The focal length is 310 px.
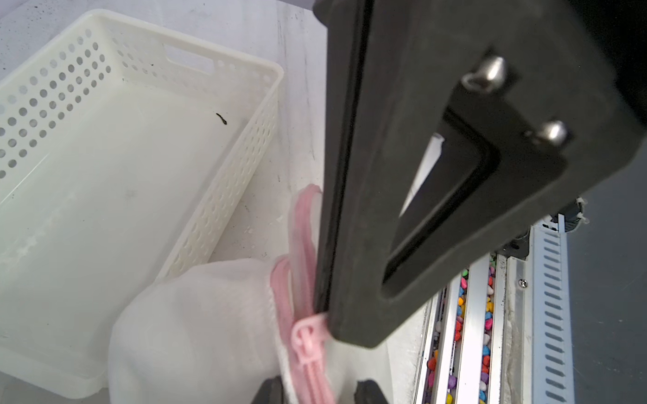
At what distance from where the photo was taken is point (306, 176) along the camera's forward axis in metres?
0.400

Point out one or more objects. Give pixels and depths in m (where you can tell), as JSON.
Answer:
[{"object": "pink plastic zip", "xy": [309, 337], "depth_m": 0.081}, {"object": "basket", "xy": [233, 177], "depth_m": 0.325}, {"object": "laundry bag", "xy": [193, 345]}]

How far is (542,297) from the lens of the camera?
34.7 cm

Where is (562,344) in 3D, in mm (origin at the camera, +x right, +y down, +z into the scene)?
(253, 142, 322)

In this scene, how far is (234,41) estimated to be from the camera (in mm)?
523

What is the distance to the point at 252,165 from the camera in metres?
0.370

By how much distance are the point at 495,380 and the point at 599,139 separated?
1.033 feet

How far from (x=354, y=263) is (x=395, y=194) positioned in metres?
0.018

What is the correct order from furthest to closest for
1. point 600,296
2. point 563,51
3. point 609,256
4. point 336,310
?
point 609,256
point 600,296
point 336,310
point 563,51

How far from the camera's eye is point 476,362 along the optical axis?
1.011ft

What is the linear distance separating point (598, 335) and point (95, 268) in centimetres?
53.4

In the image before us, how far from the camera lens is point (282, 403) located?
8.5 centimetres

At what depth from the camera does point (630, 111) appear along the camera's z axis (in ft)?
0.216

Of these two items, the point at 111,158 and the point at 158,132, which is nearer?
the point at 111,158

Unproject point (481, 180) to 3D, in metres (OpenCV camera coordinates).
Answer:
(0.043, -0.005, 0.085)

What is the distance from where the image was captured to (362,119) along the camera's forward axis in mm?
64

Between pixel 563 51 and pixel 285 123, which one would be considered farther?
pixel 285 123

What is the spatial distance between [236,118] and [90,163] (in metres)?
0.181
